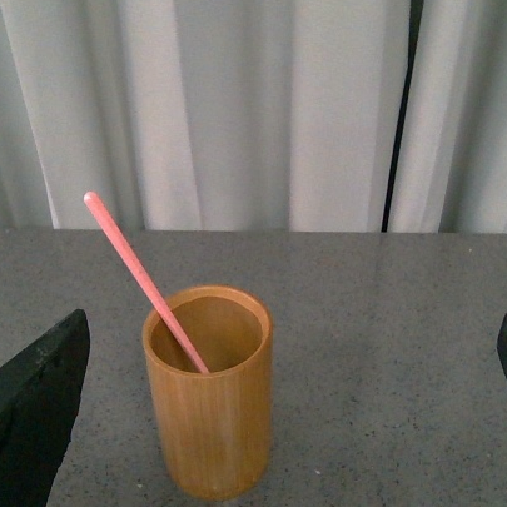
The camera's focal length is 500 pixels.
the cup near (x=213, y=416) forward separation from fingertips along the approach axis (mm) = 117
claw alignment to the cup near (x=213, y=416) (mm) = 26 to the left / 180 down
